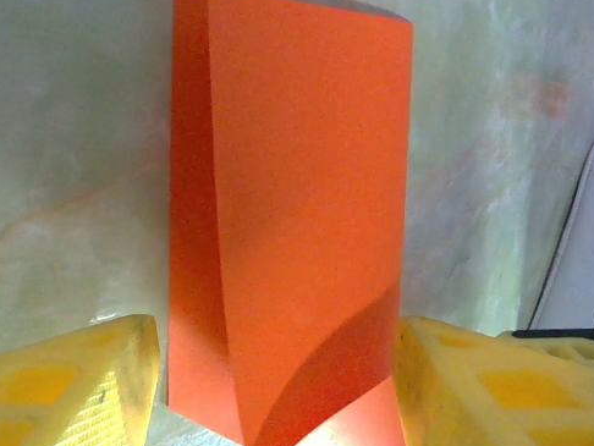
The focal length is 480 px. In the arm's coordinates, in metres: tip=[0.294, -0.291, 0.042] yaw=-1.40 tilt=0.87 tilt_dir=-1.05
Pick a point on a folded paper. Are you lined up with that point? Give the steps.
Folded paper: at (306, 172)
Going straight down, the gripper lands at: (234, 289)
Error right in the picture ~ 0.025 m
Error up in the picture ~ 0.020 m
Picture right, in the arm's axes = (cos(yaw), sin(yaw)) = (cos(-1.40), sin(-1.40)) = (0.170, -0.985)
Picture up, in the arm's axes = (-sin(yaw), cos(yaw)) = (0.985, 0.170)
Move = error right * picture right + error up * picture up = 0.025 * (0.170, -0.985) + 0.020 * (0.985, 0.170) = (0.024, -0.021) m
New position = tip + move = (0.294, -0.291) + (0.024, -0.021) = (0.318, -0.312) m
Length of the move = sqrt(0.024**2 + (-0.021)**2) = 0.032 m
Lined up (within 0.02 m)? 0.032 >= 0.02, so no
